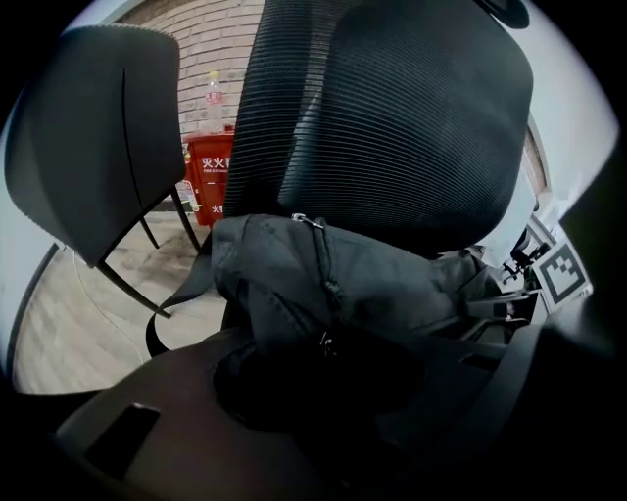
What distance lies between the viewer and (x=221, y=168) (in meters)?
0.516

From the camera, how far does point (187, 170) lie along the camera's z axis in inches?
20.59

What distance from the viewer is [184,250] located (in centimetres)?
64.9

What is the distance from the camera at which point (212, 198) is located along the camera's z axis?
62.1cm

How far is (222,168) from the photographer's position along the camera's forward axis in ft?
1.692

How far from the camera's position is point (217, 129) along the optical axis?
442 mm

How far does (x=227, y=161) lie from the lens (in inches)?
19.55

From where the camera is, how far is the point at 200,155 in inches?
18.10
